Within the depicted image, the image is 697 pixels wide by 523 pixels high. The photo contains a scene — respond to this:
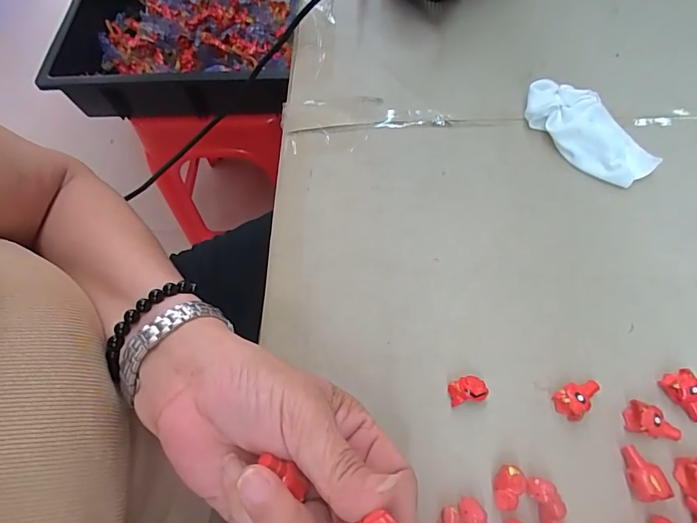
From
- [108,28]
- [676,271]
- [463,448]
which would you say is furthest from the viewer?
[108,28]

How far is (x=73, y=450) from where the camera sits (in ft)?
0.66

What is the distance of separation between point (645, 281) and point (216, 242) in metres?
0.40

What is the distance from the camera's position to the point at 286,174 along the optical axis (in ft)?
1.06

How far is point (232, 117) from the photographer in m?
0.67

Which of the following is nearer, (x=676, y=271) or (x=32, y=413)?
(x=32, y=413)

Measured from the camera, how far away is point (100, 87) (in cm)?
61.3

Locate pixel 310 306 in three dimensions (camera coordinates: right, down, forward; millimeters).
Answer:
(-25, 29, 282)

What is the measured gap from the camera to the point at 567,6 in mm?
360

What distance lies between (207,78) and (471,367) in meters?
0.53

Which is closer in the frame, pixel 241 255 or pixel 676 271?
pixel 676 271

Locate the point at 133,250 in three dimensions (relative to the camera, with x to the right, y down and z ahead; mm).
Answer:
(-138, -7, 276)

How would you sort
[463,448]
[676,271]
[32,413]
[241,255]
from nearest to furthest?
[32,413]
[463,448]
[676,271]
[241,255]

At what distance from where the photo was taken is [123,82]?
603 millimetres

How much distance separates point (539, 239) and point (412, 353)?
114 mm

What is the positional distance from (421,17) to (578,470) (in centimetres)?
36.2

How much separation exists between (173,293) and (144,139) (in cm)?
56.6

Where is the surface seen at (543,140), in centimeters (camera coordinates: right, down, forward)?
(14.4, -9.0, 31.7)

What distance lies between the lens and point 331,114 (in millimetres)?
338

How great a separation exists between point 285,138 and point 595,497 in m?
0.30

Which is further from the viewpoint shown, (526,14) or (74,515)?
(526,14)

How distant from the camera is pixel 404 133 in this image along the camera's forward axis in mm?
325

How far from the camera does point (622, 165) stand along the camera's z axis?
29.0 centimetres
